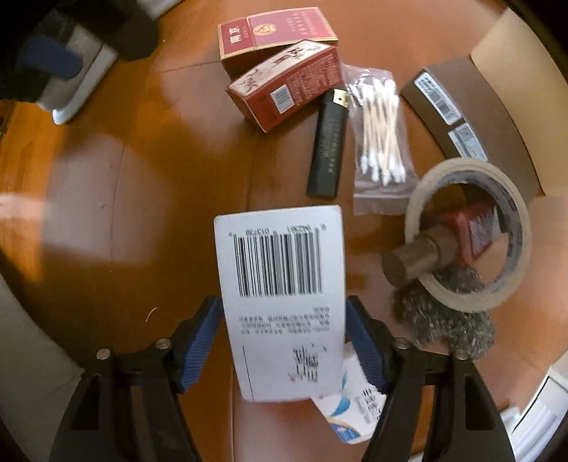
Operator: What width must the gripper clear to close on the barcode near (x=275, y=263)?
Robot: 40 mm
